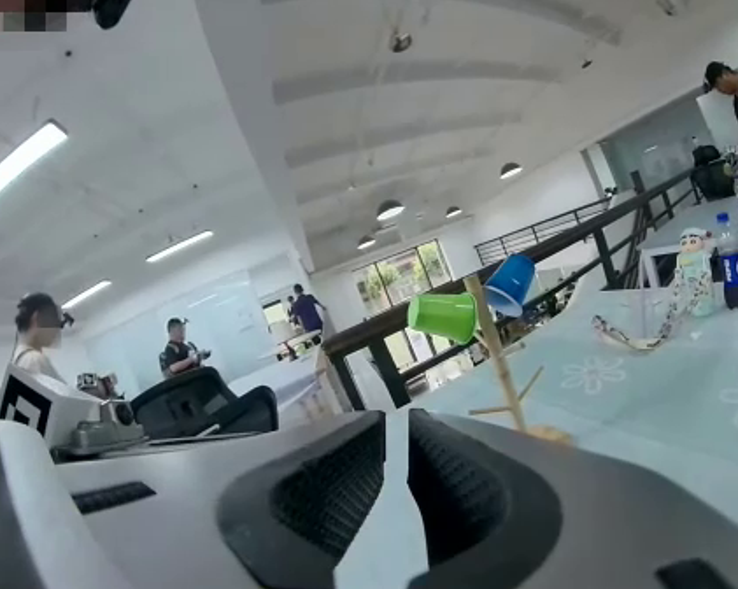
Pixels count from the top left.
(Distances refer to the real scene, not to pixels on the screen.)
[INFO] range point column 279, row 183 to point column 163, row 211: 2.97 m
[INFO] point column 304, row 402 distance from point column 537, row 51: 5.52 m
[INFO] point column 163, row 211 distance to camera: 3.68 m
[INFO] greater camera distance (point column 304, row 402, point column 575, row 316): point column 304, row 402
[INFO] direct distance point column 575, row 316–point column 367, row 330: 0.76 m
[INFO] depth at point column 367, row 330: 0.92 m
